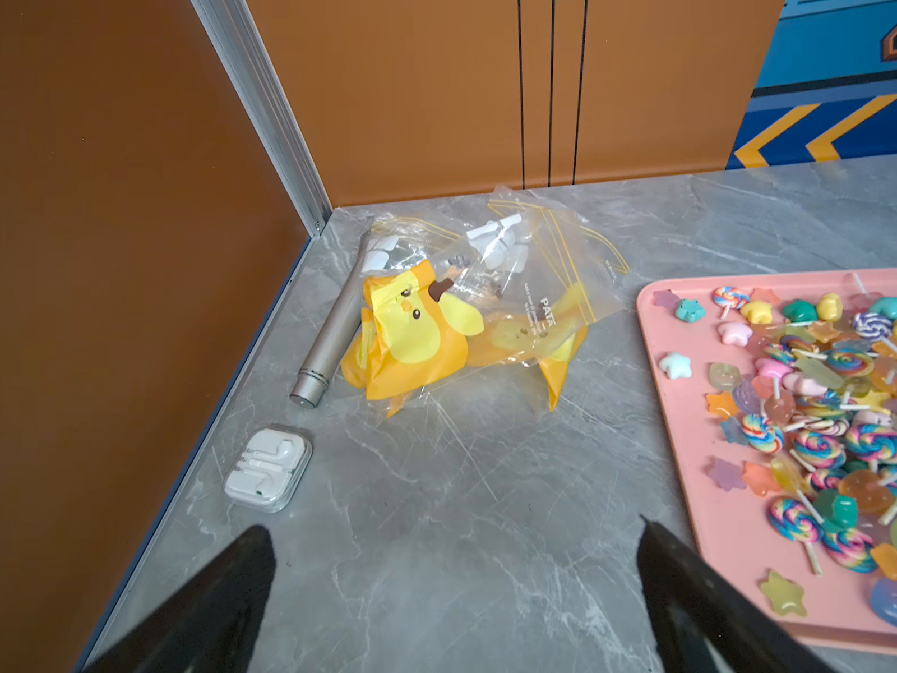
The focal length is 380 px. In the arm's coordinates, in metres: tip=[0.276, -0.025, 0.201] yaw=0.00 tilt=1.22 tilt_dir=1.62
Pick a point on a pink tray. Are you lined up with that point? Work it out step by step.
Pink tray: at (743, 548)
Going straight down, the gripper lands at: (497, 639)
Offset right in the image ≈ 0.157 m
Offset up in the image ≈ 0.038 m
Image right, in the arm's axes = (cos(yaw), sin(yaw)) = (cos(0.00), sin(0.00)) = (1.000, 0.000)
Image up, in the arm's axes = (-sin(yaw), cos(yaw)) = (0.000, 1.000)
Move = offset right × image right + offset up × image up = 0.157 × (1.000, 0.000) + 0.038 × (0.000, 1.000) = (0.157, 0.038) m
New position = tip + move = (0.276, -0.025) + (0.157, 0.038) = (0.433, 0.013) m
Distance to move = √(0.157² + 0.038²) = 0.162 m
Lined up (within 0.02 m)? 0.162 ≥ 0.02, so no
